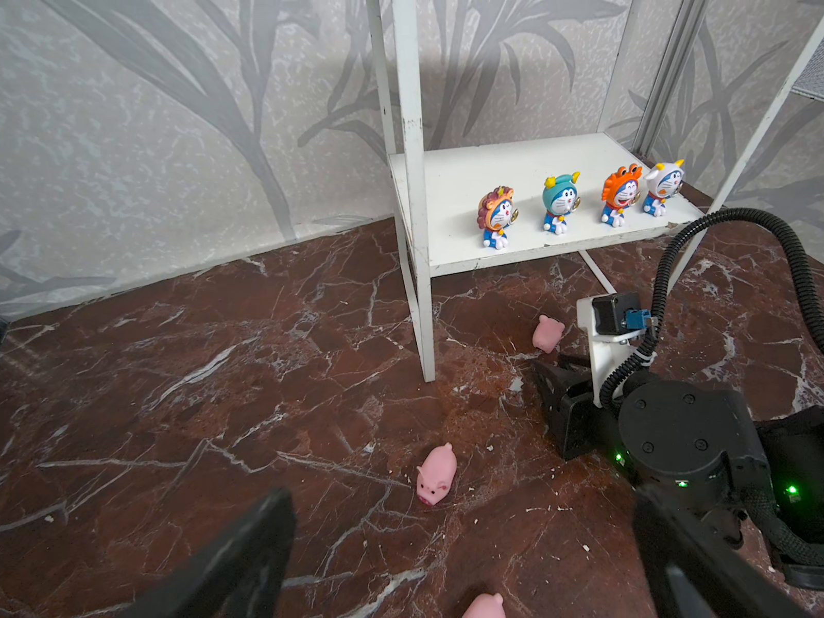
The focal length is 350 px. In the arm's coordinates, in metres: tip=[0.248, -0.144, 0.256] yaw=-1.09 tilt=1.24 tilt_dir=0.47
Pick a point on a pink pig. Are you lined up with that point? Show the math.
Pink pig: at (436, 473)
Going straight down, the gripper lands at: (451, 616)
Offset right in the picture ≈ -0.016 m
Offset up in the picture ≈ 0.093 m
Picture right, in the arm's axes = (cos(yaw), sin(yaw)) = (cos(-1.09), sin(-1.09)) = (0.462, -0.887)
Picture up, in the arm's axes = (-sin(yaw), cos(yaw)) = (0.887, 0.462)
Move = offset right × picture right + offset up × picture up = -0.016 × (0.462, -0.887) + 0.093 × (0.887, 0.462) = (0.075, 0.057) m
New position = tip + move = (0.248, -0.144) + (0.075, 0.057) = (0.323, -0.087) m
Length of the move = √(0.075² + 0.057²) = 0.094 m
Lined up (within 0.02 m)? 0.094 ≥ 0.02, so no
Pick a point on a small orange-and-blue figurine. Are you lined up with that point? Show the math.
Small orange-and-blue figurine: at (498, 211)
Going straight down, the gripper lands at: (451, 616)
Offset right in the picture ≈ 0.031 m
Offset up in the picture ≈ 0.215 m
Picture right, in the arm's axes = (cos(yaw), sin(yaw)) = (cos(-1.09), sin(-1.09)) = (0.462, -0.887)
Picture up, in the arm's axes = (-sin(yaw), cos(yaw)) = (0.887, 0.462)
Move = offset right × picture right + offset up × picture up = 0.031 × (0.462, -0.887) + 0.215 × (0.887, 0.462) = (0.205, 0.072) m
New position = tip + move = (0.248, -0.144) + (0.205, 0.072) = (0.453, -0.072) m
Length of the move = √(0.205² + 0.072²) = 0.217 m
Lined up (within 0.02 m)? 0.217 ≥ 0.02, so no
